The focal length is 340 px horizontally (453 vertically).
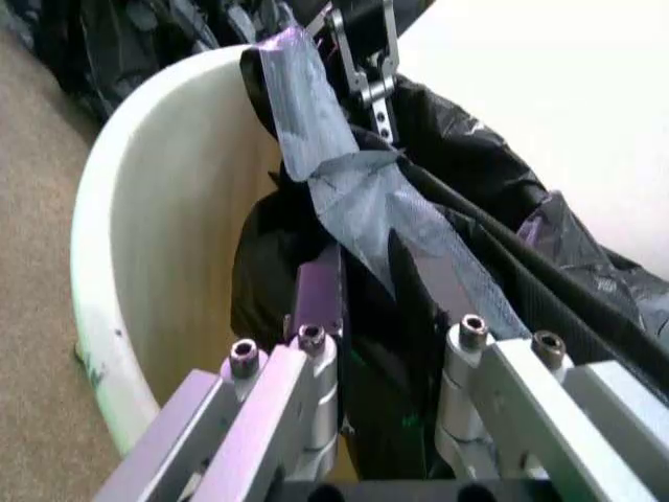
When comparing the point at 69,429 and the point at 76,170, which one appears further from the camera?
the point at 76,170

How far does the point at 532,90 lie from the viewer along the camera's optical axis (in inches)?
19.69

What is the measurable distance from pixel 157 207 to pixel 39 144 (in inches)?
18.64

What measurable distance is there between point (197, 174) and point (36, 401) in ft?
1.071

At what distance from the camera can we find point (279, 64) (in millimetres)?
153

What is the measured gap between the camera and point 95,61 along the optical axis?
524 millimetres

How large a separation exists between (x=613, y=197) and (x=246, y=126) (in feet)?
1.415

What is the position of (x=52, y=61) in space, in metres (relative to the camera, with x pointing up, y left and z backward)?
(0.227, 0.441, -0.531)

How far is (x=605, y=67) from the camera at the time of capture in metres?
0.456

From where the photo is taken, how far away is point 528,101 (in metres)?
0.497

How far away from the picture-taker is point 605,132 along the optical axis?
0.427 m

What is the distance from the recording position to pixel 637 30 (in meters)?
0.451

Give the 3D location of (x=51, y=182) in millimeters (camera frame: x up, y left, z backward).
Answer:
(73, 387, -464)

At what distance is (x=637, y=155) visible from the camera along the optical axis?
15.72 inches

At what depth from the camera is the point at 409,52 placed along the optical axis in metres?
0.665

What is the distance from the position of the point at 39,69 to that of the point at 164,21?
0.665 ft

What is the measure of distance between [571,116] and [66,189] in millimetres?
708

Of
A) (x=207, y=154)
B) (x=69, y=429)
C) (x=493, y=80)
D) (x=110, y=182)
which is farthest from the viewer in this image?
(x=493, y=80)

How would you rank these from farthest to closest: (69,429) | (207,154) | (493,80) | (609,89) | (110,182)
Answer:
(493,80) → (609,89) → (69,429) → (207,154) → (110,182)

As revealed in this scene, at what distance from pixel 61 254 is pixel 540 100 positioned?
67.9cm

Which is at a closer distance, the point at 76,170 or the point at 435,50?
the point at 76,170

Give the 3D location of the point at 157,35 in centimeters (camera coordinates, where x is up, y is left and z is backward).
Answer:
(29.2, 31.2, -60.3)
